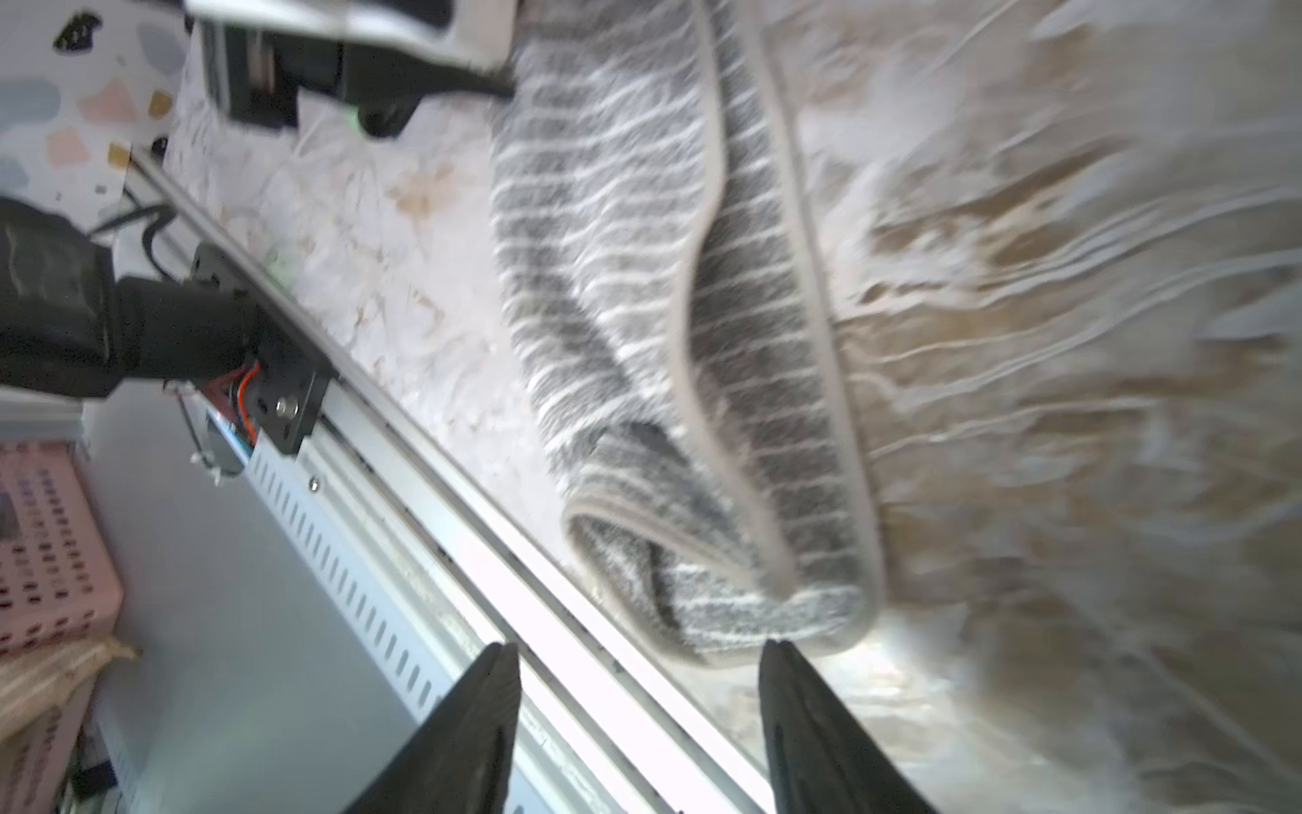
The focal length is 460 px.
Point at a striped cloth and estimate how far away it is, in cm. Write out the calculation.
Location: (662, 295)
Endpoints: (521, 363), (822, 294)
Apparent size = √((822 - 521)² + (363 - 294)²) = 309 px
Actual size ≈ 12.7 cm
Distance = focal length × actual size / apparent size = 460 × 12.7 / 309 = 18.9 cm
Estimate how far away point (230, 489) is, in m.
0.352
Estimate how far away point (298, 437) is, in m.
0.302
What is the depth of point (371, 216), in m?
0.280
